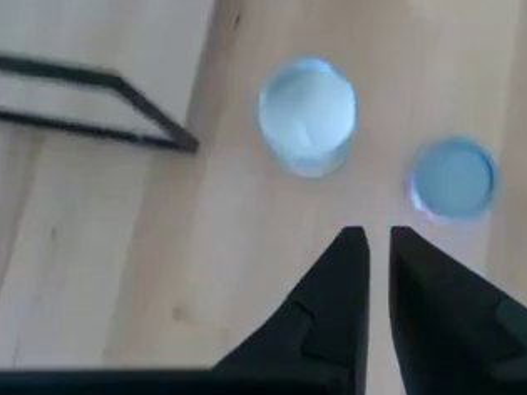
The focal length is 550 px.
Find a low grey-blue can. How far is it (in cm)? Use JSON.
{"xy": [455, 176], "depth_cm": 42.3}
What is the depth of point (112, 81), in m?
0.280
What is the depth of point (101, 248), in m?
0.441
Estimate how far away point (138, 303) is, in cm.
43.3
